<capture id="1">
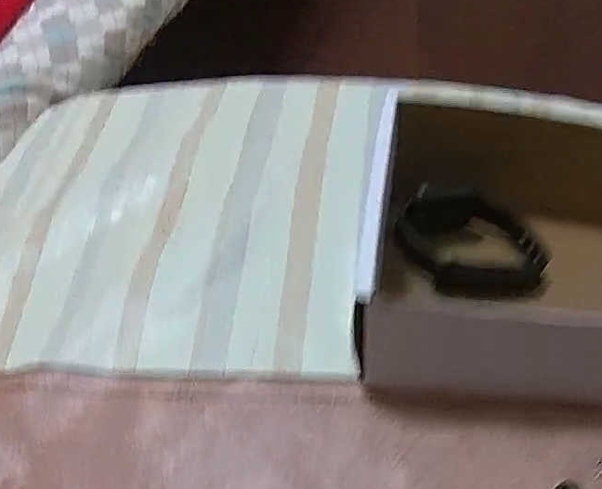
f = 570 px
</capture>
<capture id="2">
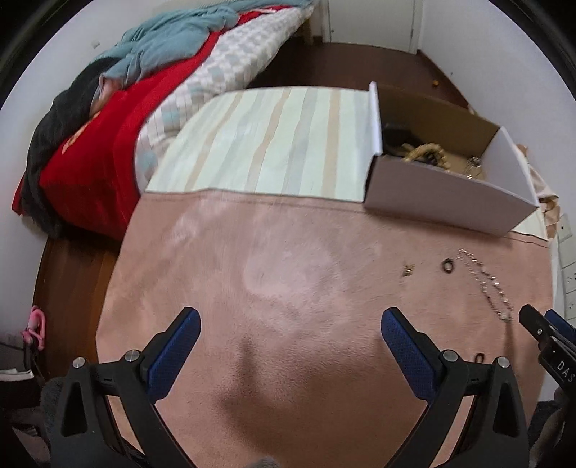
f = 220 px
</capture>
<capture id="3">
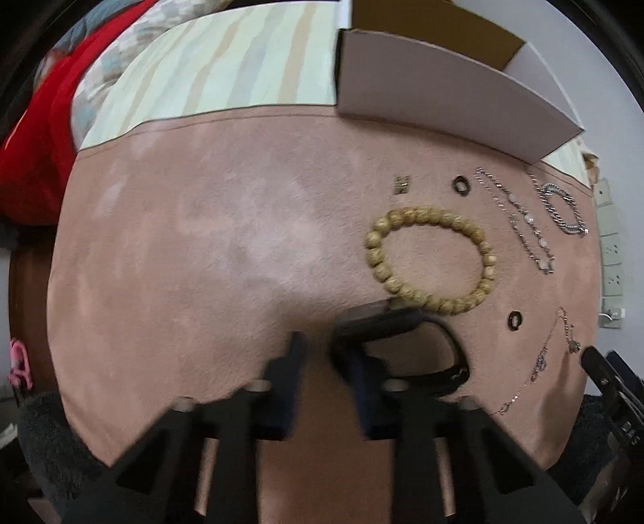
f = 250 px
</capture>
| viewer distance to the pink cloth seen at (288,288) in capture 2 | 178 millimeters |
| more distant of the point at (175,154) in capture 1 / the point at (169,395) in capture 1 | the point at (175,154) in capture 1 |
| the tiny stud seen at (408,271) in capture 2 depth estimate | 170 millimeters |
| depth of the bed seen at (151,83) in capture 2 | 311 millimeters |
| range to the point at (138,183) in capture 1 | 339 millimeters |
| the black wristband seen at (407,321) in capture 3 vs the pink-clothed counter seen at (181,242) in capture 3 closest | the black wristband |
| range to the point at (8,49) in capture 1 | 443 millimeters |
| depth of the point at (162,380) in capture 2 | 63 millimeters |
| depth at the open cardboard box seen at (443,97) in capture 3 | 109 millimeters |
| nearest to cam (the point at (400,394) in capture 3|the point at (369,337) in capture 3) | the point at (400,394) in capture 3 |
